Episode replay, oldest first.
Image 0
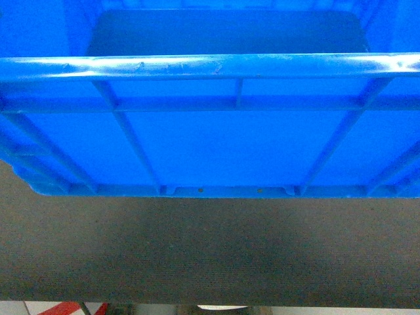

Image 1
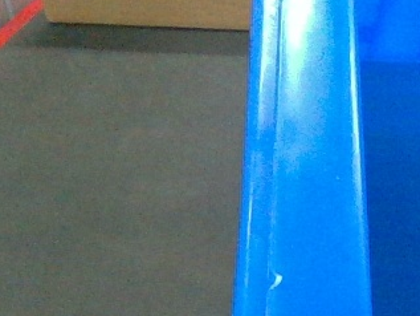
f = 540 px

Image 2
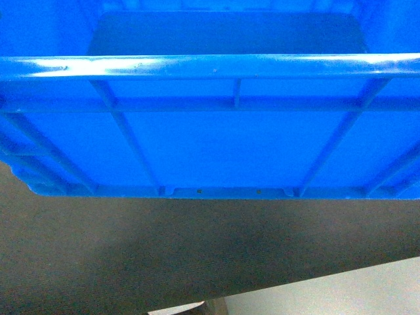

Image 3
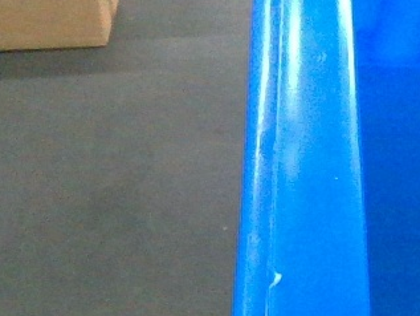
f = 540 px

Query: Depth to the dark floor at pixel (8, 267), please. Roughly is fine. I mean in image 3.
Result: about 21 inches
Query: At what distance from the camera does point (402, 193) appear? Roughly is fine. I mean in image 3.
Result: about 10 inches
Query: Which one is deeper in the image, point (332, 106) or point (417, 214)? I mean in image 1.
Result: point (417, 214)
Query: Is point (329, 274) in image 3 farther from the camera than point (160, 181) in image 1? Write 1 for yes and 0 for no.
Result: 0
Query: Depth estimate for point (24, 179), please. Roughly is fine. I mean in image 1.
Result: about 25 inches
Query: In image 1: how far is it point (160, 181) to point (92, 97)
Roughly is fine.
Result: about 9 inches
